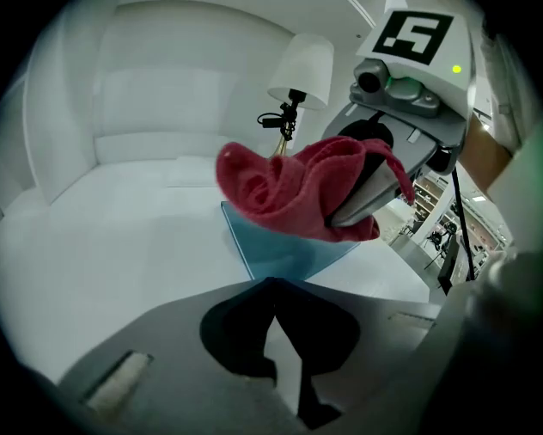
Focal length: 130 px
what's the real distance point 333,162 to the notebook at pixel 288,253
0.109 m

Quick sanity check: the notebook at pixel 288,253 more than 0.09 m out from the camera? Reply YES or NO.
YES

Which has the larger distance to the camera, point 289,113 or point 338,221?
Point 289,113

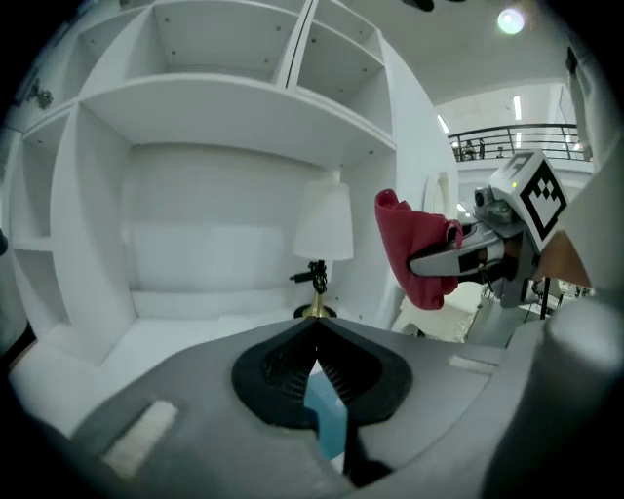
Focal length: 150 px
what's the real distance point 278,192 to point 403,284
0.397 m

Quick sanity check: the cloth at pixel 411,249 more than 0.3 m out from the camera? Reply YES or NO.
NO

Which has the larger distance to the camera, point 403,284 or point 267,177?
Point 267,177

